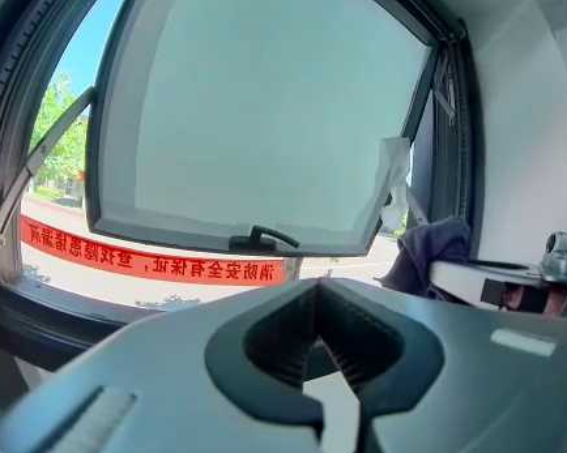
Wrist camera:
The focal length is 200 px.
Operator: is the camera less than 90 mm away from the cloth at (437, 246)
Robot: No
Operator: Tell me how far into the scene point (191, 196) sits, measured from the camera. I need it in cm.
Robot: 44.2 cm, roughly.
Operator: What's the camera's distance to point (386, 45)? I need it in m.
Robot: Looks like 0.350 m.
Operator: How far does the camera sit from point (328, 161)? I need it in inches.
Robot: 19.1 in.
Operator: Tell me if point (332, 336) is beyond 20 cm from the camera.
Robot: No
